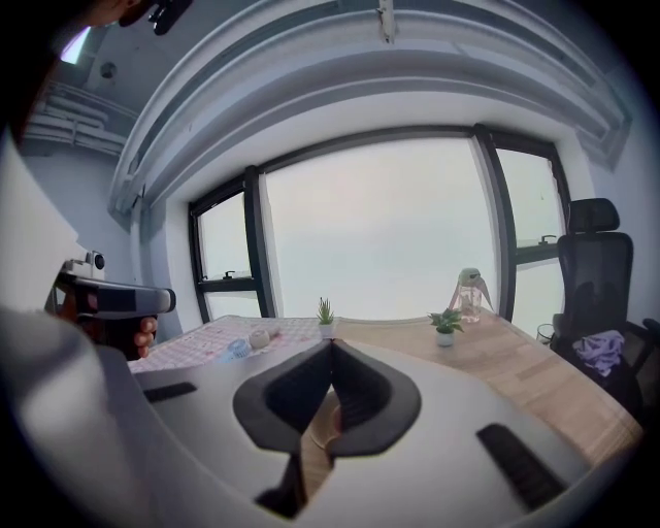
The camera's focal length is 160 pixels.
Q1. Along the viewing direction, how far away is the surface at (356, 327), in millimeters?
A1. Roughly 578 millimeters.

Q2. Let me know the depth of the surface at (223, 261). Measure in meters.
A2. Its depth is about 1.279 meters.

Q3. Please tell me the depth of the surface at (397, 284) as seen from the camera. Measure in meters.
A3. 0.903 meters.

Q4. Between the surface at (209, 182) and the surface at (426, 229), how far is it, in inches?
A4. 67.5 inches

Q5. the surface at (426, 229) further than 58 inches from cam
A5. No

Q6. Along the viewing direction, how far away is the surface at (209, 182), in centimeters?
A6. The depth is 105.2 centimeters.

